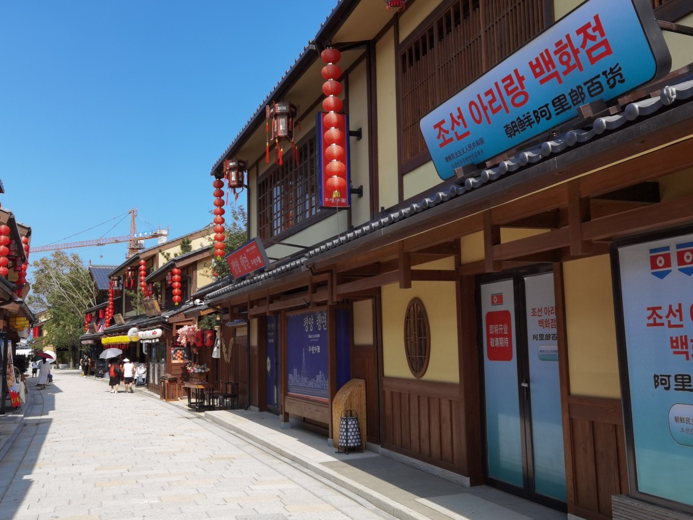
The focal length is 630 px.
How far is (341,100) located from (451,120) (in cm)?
421

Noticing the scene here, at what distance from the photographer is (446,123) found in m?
7.24

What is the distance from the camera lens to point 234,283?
16.2m

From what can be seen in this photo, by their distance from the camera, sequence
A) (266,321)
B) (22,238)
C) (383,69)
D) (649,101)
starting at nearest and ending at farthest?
(649,101), (383,69), (266,321), (22,238)

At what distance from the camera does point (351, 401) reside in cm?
1114

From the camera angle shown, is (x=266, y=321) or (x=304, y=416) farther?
(x=266, y=321)

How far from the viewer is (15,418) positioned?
60.7ft

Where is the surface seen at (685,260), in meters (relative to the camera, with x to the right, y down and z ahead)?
(2.54, 0.00, 4.85)

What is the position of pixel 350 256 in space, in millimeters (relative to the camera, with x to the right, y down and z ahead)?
(49, -45, 8896)

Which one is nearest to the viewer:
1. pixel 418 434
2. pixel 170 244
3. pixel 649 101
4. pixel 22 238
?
pixel 649 101

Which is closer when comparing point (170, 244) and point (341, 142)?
point (341, 142)

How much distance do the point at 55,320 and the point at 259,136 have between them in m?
48.0

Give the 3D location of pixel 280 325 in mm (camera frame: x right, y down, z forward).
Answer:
(-1573, 1567, 14988)

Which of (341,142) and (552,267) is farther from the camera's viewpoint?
(341,142)

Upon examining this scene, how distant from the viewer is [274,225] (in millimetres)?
17608

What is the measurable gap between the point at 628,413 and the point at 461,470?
3.44 metres

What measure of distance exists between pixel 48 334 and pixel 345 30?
60.8 m

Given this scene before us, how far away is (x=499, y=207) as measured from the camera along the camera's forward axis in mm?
5889

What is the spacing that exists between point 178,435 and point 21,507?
6.97 metres

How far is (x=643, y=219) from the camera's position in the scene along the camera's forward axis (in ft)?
15.4

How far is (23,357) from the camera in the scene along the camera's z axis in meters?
31.4

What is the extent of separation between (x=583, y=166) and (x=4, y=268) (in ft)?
48.3

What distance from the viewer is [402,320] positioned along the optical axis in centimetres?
1024
